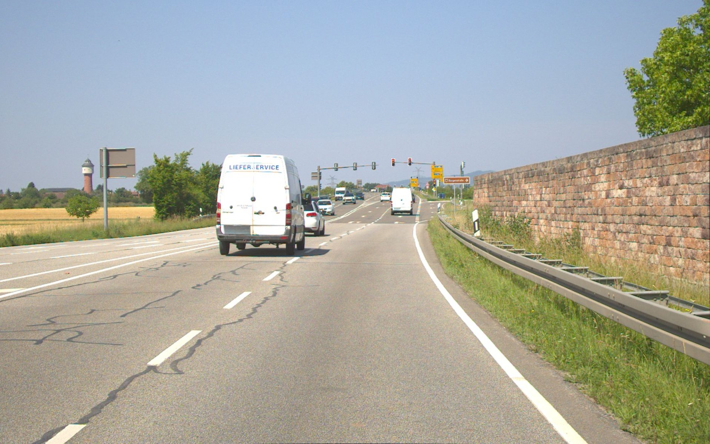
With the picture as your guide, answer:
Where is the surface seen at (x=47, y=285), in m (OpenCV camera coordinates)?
(-5.17, 1.13, 21.48)

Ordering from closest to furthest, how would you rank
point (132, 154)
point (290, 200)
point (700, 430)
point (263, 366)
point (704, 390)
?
point (700, 430) → point (704, 390) → point (263, 366) → point (290, 200) → point (132, 154)

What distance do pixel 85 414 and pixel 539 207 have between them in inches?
998

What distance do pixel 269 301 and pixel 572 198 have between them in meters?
11.6

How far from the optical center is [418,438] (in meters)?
8.21

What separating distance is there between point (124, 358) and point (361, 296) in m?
8.05

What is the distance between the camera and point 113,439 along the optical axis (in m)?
8.01

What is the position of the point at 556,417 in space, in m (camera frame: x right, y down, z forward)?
(1.44, 1.40, 8.97)

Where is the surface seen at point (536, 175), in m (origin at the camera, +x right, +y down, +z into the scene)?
(4.90, -1.12, 33.80)

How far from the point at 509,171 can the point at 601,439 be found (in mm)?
31824

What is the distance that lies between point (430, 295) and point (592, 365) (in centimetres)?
895

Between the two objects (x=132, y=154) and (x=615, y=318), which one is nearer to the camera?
(x=615, y=318)

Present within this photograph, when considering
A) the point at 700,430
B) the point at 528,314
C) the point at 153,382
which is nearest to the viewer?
the point at 700,430

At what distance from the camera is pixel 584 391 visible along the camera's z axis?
10337 mm

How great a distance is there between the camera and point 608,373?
1099 cm

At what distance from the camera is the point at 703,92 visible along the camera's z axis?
21286 millimetres

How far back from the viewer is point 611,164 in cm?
2423

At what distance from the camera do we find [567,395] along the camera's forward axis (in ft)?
33.0

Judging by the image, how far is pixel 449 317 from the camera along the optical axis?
54.5 ft

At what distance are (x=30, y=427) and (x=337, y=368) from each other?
12.0 ft

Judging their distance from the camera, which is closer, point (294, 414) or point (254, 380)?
point (294, 414)

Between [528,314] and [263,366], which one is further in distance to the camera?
[528,314]

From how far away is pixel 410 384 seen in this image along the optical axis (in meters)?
10.5
